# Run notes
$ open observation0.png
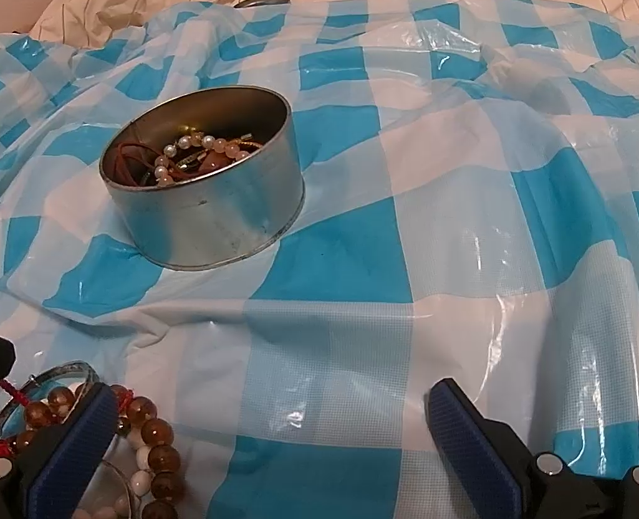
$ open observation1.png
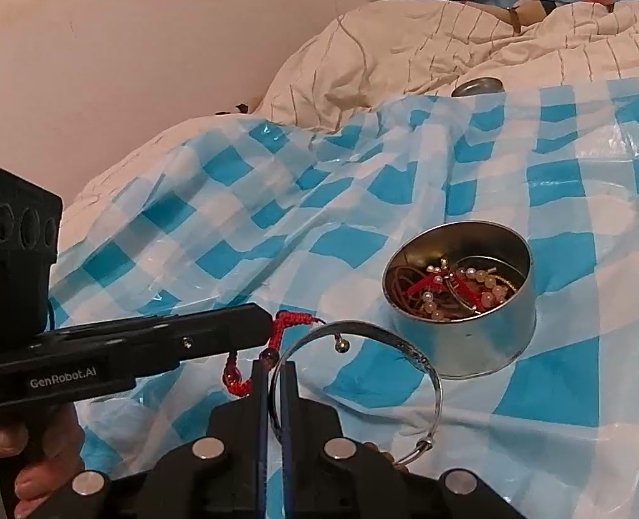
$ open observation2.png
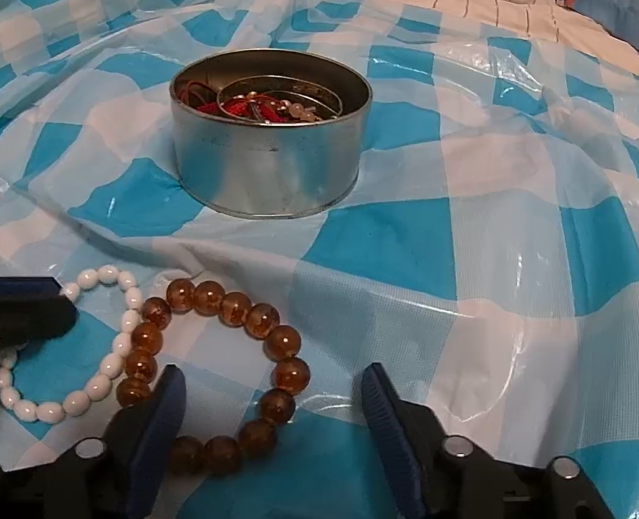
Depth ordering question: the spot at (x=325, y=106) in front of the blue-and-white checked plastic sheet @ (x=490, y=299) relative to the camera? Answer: No
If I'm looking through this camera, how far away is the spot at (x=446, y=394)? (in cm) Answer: 11.5 centimeters
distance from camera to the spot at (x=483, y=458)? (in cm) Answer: 7.0 centimeters
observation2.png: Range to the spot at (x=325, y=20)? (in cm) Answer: 39.7 centimeters
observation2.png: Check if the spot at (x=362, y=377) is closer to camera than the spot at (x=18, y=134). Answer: Yes
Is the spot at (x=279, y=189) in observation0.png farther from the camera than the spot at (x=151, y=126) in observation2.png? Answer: No
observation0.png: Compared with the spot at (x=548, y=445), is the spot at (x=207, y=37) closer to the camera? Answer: No
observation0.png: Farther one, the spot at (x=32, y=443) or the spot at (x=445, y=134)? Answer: The spot at (x=445, y=134)
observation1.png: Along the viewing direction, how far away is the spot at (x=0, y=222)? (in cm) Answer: 12.1 centimeters
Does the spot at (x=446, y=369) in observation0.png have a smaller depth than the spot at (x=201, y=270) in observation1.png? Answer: Yes
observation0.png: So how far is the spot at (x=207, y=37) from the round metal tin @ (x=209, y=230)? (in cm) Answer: 26.3 centimeters
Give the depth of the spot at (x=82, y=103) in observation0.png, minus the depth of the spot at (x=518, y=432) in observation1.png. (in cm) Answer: 11.5 centimeters
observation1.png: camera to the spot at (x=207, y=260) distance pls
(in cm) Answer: 47.3 centimeters
